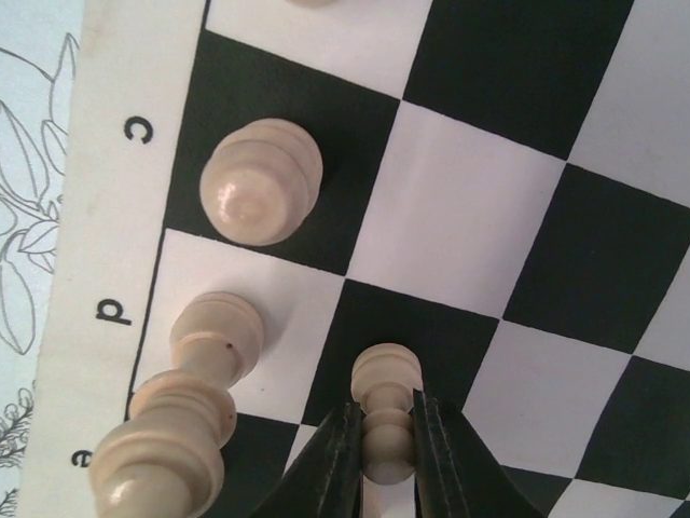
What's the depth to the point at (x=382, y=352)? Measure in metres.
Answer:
0.100 meters
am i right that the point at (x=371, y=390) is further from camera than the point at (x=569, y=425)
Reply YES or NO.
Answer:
NO
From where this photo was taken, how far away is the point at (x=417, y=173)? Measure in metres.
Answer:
0.092 meters
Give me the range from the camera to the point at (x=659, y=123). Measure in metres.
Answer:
0.090 meters
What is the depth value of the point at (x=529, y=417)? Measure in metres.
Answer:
0.111 meters
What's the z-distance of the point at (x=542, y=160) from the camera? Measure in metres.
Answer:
0.092 meters
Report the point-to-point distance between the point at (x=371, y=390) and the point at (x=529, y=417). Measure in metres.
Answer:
0.047 meters
